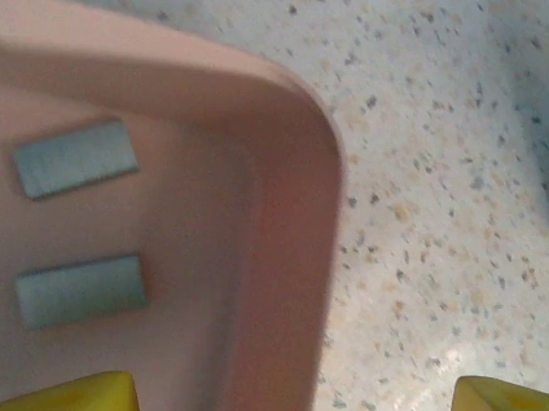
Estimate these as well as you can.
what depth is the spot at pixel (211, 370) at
0.125 meters

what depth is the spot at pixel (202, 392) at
0.124 meters

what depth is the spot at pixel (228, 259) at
0.126 meters

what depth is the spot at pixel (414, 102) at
0.141 meters

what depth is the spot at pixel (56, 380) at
0.119 meters

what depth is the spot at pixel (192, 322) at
0.124 meters

